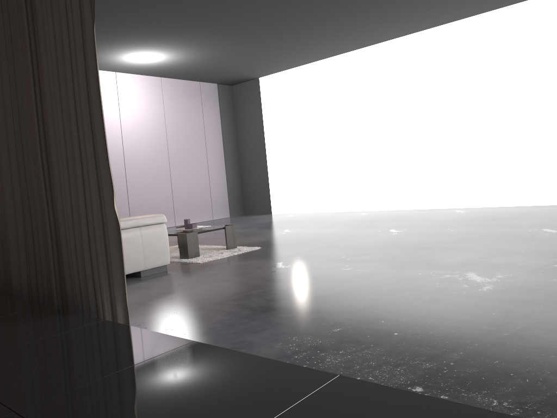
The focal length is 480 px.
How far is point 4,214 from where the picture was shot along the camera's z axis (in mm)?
2720

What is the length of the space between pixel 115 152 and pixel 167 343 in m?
7.89

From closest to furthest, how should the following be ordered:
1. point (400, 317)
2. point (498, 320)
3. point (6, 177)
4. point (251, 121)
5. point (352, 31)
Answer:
point (498, 320), point (400, 317), point (6, 177), point (352, 31), point (251, 121)

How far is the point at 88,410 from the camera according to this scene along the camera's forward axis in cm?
103

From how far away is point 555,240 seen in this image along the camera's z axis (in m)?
4.17

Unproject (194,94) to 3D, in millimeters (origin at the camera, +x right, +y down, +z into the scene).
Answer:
(-1789, -1919, 10256)

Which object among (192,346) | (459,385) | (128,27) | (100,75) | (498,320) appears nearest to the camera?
(192,346)

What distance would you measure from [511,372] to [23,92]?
2531 mm

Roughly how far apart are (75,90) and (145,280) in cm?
237

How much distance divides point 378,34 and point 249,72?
116 inches

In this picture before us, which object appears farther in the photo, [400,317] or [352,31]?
[352,31]

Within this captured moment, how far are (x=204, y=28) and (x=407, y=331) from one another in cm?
574

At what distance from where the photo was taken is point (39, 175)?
7.80 ft

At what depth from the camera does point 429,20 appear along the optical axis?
7.54m

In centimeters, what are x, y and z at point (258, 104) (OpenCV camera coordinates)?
(-44, -179, 1064)

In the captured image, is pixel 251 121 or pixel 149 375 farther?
pixel 251 121

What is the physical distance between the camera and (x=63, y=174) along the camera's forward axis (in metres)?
2.19

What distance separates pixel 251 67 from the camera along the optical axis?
9.51 metres

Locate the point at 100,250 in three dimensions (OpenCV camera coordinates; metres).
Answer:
(-0.75, 0.28, 2.05)

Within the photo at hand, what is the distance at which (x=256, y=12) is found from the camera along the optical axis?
21.1 ft

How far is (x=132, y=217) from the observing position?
4.27m

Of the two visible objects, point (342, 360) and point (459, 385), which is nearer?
point (459, 385)

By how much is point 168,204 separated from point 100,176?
7.77 m
